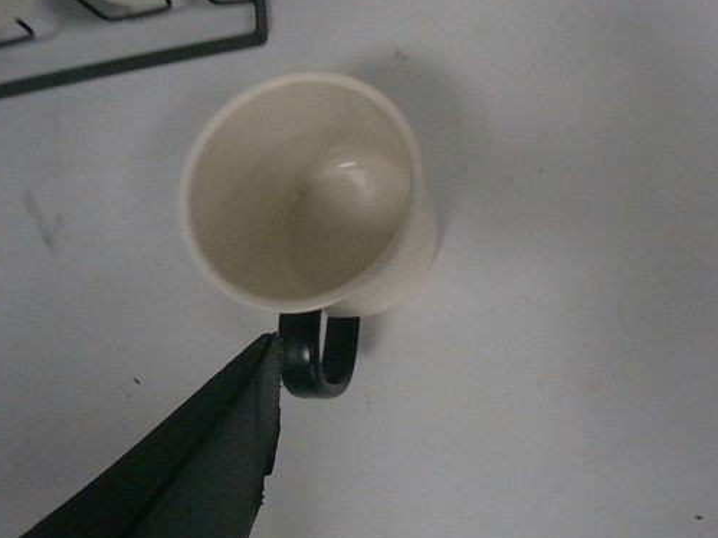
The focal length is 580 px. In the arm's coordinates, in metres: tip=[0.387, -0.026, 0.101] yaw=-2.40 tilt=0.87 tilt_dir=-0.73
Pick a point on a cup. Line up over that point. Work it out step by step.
Cup: pixel (308, 215)
Where the gripper would land: (502, 381)
Offset right in the picture ≈ -0.099 m
Offset up in the picture ≈ 0.081 m
Picture right, in the arm's axes = (cos(yaw), sin(yaw)) = (cos(-2.40), sin(-2.40)) = (-0.737, -0.675)
Picture up, in the arm's axes = (-sin(yaw), cos(yaw)) = (0.675, -0.737)
Move = offset right * picture right + offset up * picture up = -0.099 * (-0.737, -0.675) + 0.081 * (0.675, -0.737) = (0.128, 0.007) m
New position = tip + move = (0.387, -0.026) + (0.128, 0.007) = (0.515, -0.019) m
Length of the move = sqrt(0.128^2 + 0.007^2) = 0.128 m
Lined up to begin with (within 0.02 m)? 0.128 >= 0.02, so no
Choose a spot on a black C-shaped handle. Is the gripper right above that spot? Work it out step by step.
Black C-shaped handle: pixel (308, 377)
Where the gripper would land: (502, 381)
Offset right in the picture ≈ -0.071 m
Offset up in the picture ≈ -0.002 m
Picture right, in the arm's axes = (cos(yaw), sin(yaw)) = (cos(-2.40), sin(-2.40)) = (-0.737, -0.675)
Picture up, in the arm's axes = (-sin(yaw), cos(yaw)) = (0.675, -0.737)
Move = offset right * picture right + offset up * picture up = -0.071 * (-0.737, -0.675) + (-0.002) * (0.675, -0.737) = (0.051, 0.049) m
New position = tip + move = (0.387, -0.026) + (0.051, 0.049) = (0.438, 0.023) m
Length of the move = sqrt(0.051^2 + 0.049^2) = 0.071 m
Lined up (within 0.02 m)? 0.071 >= 0.02, so no
